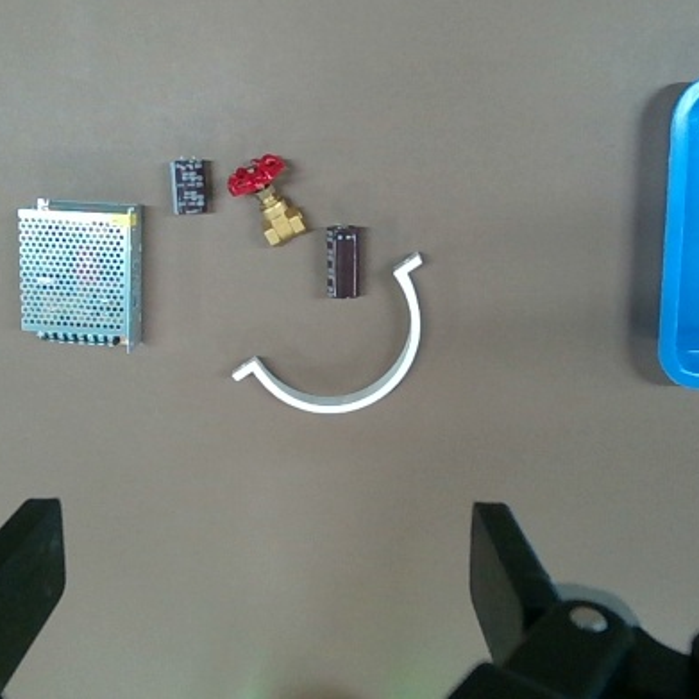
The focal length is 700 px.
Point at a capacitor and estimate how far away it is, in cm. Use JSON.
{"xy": [344, 238], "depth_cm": 59.2}
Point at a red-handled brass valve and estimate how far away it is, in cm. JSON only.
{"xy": [283, 224], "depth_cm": 59.8}
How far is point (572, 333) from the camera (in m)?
0.621
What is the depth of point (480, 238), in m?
0.612
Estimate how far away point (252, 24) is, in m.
0.592
